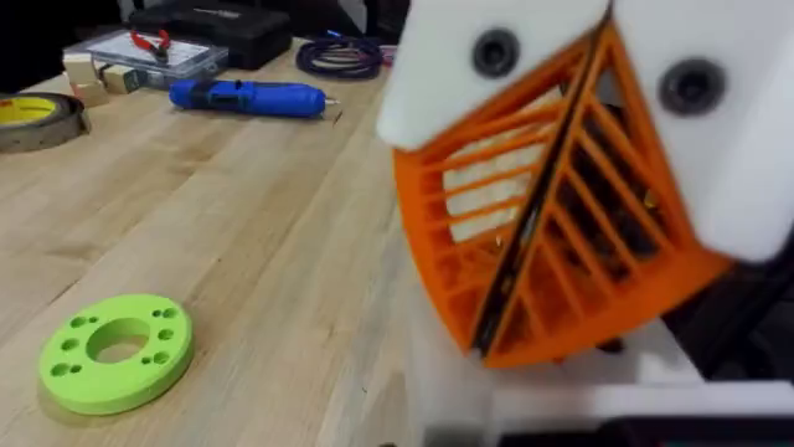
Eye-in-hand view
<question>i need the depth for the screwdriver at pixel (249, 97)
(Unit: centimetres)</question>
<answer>60.2 cm.</answer>
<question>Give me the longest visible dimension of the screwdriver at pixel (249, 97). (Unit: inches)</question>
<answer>8.1 in.</answer>
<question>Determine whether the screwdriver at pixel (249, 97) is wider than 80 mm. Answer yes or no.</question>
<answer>No.</answer>
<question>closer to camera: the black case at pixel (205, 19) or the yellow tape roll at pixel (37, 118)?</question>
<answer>The yellow tape roll.</answer>
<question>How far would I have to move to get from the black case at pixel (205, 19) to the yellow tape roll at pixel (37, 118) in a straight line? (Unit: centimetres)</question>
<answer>33.6 cm.</answer>
